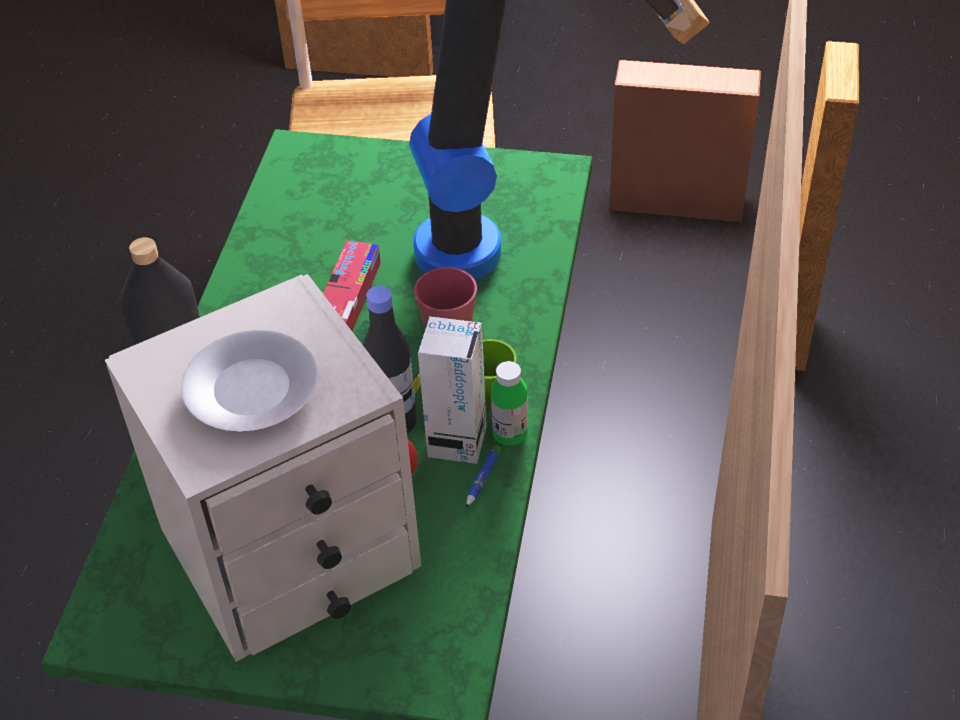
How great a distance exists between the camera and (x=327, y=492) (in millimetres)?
1446

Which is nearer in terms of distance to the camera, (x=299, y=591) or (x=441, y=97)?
(x=299, y=591)

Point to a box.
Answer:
(453, 389)

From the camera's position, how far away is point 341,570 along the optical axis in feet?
5.206

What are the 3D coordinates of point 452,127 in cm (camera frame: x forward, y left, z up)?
(185.2, 3.6, 30.6)

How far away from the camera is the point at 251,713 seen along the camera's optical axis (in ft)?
8.488

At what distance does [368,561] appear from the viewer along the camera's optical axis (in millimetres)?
1604

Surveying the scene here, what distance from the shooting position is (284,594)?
1.557 meters

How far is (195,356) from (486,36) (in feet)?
1.877

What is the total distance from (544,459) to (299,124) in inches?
35.08

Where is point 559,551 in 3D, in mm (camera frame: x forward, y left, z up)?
(2810, -159, -382)

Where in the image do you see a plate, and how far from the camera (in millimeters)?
[249,380], 1486 millimeters

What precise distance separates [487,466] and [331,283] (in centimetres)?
38.2

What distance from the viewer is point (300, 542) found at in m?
1.512

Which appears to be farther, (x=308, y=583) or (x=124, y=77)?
(x=124, y=77)

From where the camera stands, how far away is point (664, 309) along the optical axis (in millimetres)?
3262

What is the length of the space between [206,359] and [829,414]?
73.18 inches

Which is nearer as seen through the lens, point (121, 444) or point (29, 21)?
point (121, 444)

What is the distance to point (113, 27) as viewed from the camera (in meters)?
4.125
